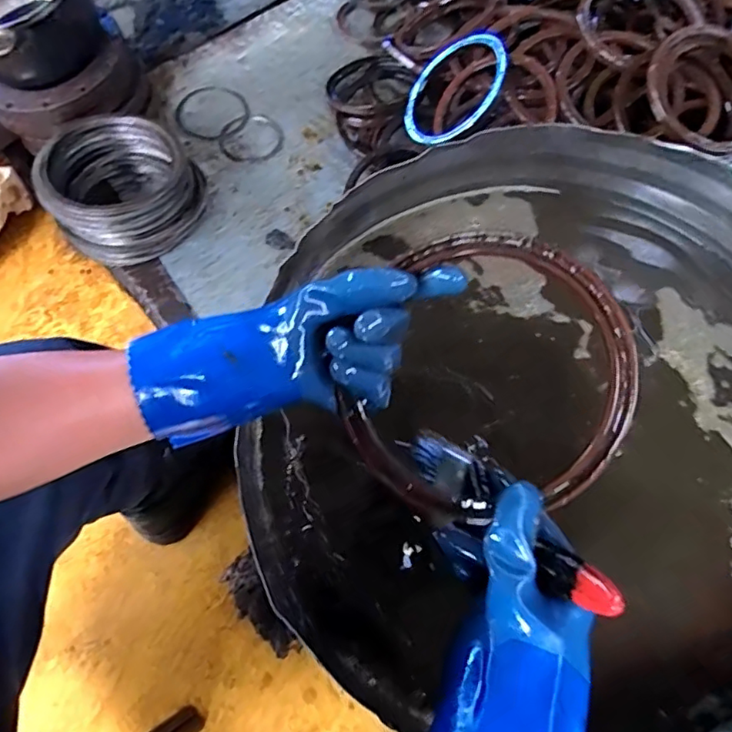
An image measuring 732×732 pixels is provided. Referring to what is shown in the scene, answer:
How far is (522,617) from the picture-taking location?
335 millimetres

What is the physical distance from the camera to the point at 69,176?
3.048 ft

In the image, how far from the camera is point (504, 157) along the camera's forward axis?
0.594 metres

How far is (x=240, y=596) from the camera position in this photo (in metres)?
0.710

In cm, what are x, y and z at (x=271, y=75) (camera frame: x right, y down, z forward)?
(-18.7, -57.4, 110.6)

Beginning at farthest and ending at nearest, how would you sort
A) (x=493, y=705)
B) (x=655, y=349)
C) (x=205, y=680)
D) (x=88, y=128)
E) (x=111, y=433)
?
1. (x=88, y=128)
2. (x=205, y=680)
3. (x=655, y=349)
4. (x=111, y=433)
5. (x=493, y=705)

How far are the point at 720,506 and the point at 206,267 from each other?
2.533ft

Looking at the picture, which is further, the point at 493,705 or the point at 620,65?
the point at 620,65

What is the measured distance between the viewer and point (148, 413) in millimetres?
359

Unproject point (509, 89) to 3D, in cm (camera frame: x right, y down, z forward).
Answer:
(23.0, -44.2, 90.4)

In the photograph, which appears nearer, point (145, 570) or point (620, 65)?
point (145, 570)

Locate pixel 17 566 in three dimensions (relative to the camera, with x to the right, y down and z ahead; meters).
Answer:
(-0.246, 0.141, 0.393)

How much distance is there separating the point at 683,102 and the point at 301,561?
2.941 feet

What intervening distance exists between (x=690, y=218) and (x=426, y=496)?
44.4cm

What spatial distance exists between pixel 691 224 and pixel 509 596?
0.475 meters

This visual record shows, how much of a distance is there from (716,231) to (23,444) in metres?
0.659

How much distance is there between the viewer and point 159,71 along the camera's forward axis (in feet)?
3.467

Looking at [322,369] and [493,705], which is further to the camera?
[322,369]

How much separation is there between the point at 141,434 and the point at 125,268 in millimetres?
617

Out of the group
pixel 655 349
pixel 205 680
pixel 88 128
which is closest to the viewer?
pixel 655 349

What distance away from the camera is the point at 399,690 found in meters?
0.447

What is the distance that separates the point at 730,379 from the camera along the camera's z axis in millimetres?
559

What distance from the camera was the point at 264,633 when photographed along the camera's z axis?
700 millimetres
